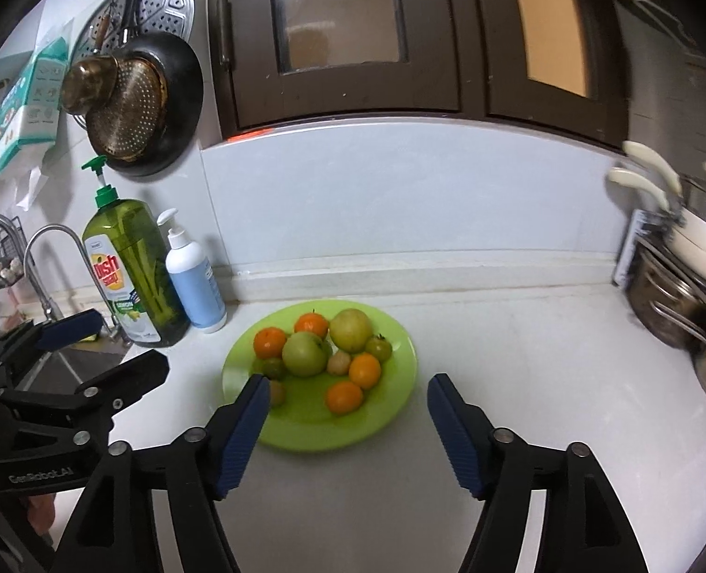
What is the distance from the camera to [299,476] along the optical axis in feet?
0.702

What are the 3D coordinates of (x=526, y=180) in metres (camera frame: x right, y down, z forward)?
(0.252, -0.156, 0.343)

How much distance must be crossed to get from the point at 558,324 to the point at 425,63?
1.400 ft

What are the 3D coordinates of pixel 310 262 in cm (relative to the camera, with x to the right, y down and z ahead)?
(-6.3, -3.7, 42.6)

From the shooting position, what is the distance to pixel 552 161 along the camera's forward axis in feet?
1.051

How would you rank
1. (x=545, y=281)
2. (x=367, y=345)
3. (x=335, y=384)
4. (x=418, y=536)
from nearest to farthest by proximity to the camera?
1. (x=418, y=536)
2. (x=335, y=384)
3. (x=367, y=345)
4. (x=545, y=281)

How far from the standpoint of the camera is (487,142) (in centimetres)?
31.9

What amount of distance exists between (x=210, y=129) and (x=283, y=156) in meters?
0.135

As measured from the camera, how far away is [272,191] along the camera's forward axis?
1.203 ft

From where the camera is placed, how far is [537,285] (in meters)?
0.420

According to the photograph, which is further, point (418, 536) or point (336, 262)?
point (336, 262)

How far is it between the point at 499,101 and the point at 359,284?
371 mm

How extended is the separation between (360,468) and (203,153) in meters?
0.423

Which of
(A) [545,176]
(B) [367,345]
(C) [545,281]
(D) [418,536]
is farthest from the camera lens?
(C) [545,281]

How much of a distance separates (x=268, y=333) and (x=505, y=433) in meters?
0.288

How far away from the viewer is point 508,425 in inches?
9.20

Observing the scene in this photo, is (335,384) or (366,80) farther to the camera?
(366,80)

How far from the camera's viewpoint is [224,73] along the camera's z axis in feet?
1.037

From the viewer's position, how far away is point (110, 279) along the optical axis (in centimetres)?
28.7

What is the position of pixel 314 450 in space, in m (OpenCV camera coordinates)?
(-0.034, 0.142, 0.220)

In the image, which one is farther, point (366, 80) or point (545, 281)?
point (545, 281)

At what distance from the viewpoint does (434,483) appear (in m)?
0.199

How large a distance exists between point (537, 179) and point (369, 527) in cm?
46.7
